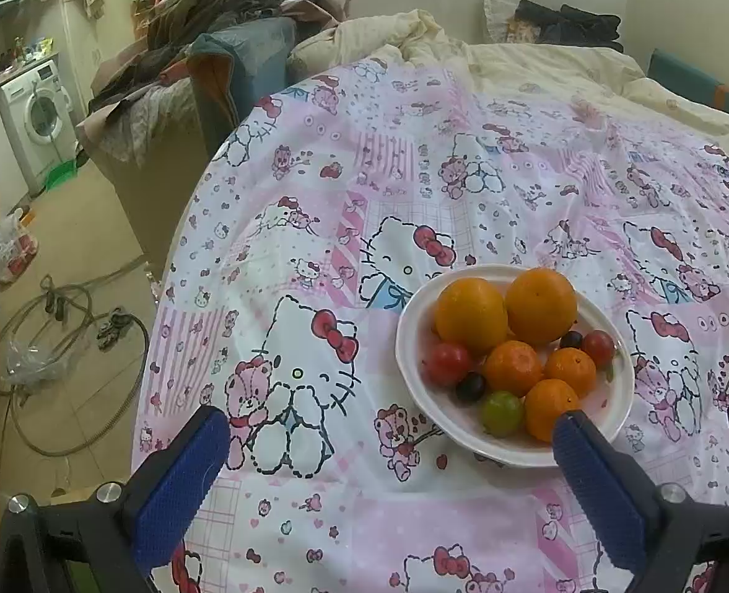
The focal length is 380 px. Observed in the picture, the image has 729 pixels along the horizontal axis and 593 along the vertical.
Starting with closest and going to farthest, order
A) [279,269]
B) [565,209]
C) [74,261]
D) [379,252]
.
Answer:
[279,269], [379,252], [565,209], [74,261]

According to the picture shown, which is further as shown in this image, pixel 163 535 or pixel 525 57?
pixel 525 57

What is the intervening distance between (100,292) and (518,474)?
1283mm

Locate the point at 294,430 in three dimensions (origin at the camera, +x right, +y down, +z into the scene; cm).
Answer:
(-4.5, 8.4, 22.9)

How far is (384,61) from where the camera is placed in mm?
680

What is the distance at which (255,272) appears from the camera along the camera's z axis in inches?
13.01

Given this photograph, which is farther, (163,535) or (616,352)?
(616,352)

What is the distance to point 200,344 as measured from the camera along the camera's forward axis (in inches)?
12.23

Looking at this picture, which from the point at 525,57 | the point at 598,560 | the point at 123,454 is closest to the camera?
the point at 598,560

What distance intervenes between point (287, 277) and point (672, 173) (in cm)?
66.2

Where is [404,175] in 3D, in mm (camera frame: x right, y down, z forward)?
(49, -152, 463)

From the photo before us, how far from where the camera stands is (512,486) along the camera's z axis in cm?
21.6

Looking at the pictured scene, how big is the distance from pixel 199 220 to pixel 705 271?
23.31 inches

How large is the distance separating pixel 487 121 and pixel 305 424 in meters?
0.604

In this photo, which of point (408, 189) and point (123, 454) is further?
point (123, 454)

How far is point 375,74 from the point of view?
2.049ft

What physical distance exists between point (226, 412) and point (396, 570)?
0.150 metres

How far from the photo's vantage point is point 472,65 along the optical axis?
0.853 meters

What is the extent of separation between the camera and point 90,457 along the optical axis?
2.223ft

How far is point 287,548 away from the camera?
7.03 inches

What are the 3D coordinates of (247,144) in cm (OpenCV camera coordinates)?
(-14.0, -18.0, 41.4)

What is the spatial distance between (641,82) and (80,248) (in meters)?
2.143

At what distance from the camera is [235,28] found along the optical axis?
16.48 inches
